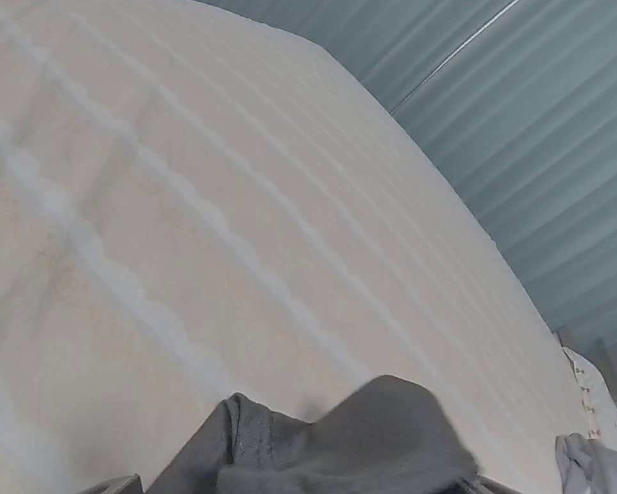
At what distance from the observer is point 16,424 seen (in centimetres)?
7.7

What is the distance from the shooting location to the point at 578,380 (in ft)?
3.24

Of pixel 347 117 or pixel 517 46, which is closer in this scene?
pixel 347 117

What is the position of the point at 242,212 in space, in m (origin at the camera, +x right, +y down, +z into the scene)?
(-0.045, -0.025, 0.231)

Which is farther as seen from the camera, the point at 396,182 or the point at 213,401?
the point at 396,182

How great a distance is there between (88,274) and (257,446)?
10.6cm

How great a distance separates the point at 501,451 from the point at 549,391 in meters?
0.45

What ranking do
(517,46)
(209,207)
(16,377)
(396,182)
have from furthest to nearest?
(517,46), (396,182), (209,207), (16,377)

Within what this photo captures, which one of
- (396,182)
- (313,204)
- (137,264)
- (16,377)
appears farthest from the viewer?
(396,182)

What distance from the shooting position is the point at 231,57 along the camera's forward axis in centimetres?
43.4

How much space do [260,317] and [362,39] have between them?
1479 millimetres

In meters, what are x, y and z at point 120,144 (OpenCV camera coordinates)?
(-0.116, -0.069, 0.193)

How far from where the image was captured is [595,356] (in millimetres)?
1342

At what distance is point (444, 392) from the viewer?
0.27m

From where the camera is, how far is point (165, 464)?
0.334ft

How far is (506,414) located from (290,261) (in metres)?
0.35

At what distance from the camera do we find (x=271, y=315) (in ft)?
0.62

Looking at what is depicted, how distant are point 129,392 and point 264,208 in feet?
0.55

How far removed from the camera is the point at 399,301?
0.31 metres

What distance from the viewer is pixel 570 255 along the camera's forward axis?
4.205ft

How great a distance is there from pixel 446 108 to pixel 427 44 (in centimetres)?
26.6

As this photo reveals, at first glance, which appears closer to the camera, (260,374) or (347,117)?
(260,374)

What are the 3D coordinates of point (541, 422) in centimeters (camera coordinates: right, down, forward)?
(40.5, 27.7, 44.4)
